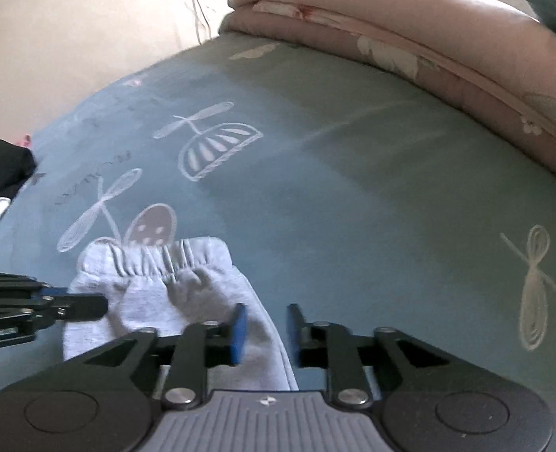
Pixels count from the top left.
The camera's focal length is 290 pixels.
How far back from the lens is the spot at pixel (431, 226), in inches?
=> 8.3
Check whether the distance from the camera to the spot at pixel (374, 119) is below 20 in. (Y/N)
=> Y
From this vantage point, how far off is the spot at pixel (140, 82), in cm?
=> 53.6
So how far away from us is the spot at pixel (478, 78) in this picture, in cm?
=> 26.8
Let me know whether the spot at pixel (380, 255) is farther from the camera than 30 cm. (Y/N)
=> N
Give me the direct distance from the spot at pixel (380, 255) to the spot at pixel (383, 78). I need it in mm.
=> 306
